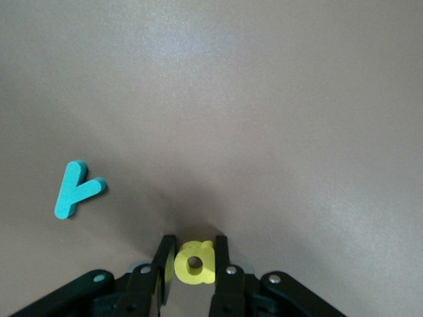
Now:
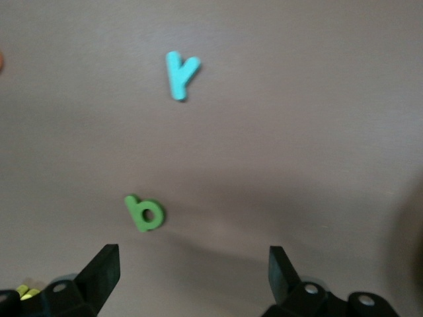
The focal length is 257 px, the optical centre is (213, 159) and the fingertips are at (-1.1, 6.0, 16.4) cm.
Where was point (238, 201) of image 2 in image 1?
out of view
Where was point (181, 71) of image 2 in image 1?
[77, 188]
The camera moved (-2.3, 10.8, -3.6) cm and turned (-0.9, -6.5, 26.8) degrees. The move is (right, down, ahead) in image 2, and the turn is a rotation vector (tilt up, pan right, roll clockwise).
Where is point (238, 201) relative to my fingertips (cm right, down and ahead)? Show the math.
In image 1: out of view, so can't triangulate
Estimated depth: about 20.7 cm
Right of the camera = (x - centre x) * depth / focal length = (238 - 213) * 20.7 / 257 = 2.0 cm
Down from the camera = (y - centre y) * depth / focal length = (201 - 159) * 20.7 / 257 = 3.4 cm
From the fingertips = (right, down, depth) - fingertips = (2.0, 3.4, 20.7) - (-1.1, 6.0, 16.4) = (3.1, -2.6, 4.3) cm
If I closed now, would that point be between the fingertips? no
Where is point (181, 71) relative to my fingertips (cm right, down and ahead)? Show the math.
In image 1: (77, 188)
Lens distortion: small
Without the rotation = (77, 188) rotated by (0.9, 6.5, -26.8) degrees = (137, 232)
Shift in y = 232 - 71 = 161 px
Pixels from centre = 232 - 159 = 73 px
Depth = (focal length * move down - pixels from centre * move ahead) / shift = (257 * 10.8 - 73 * (-3.6)) / 161 = (2775.6 - (-262.8)) / 161 = 3038.4 / 161 = 18.9 cm
Right of the camera = (x - centre x) * depth / focal length = (181 - 213) * 18.9 / 257 = -2.4 cm
Down from the camera = (y - centre y) * depth / focal length = (71 - 159) * 18.9 / 257 = -6.5 cm
From the fingertips = (right, down, depth) - fingertips = (-2.4, -6.5, 18.9) - (-1.1, 6.0, 16.4) = (-1.3, -12.5, 2.5) cm
If I closed now, would that point be between the fingertips? no
